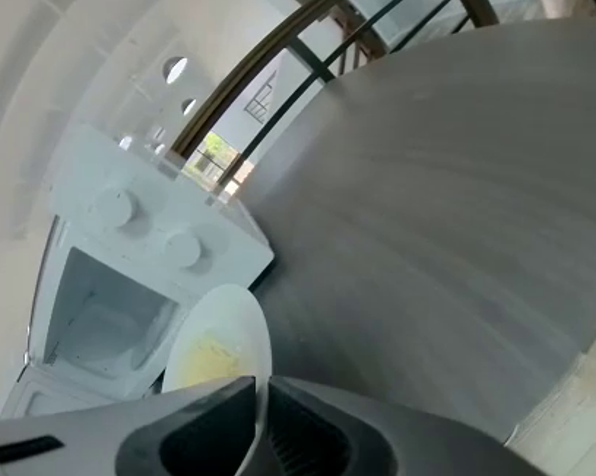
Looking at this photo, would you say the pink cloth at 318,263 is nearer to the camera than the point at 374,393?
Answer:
I don't see a pink cloth.
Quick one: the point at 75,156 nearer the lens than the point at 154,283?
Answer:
yes
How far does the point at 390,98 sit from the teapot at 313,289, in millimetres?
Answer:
I can't see the teapot here.
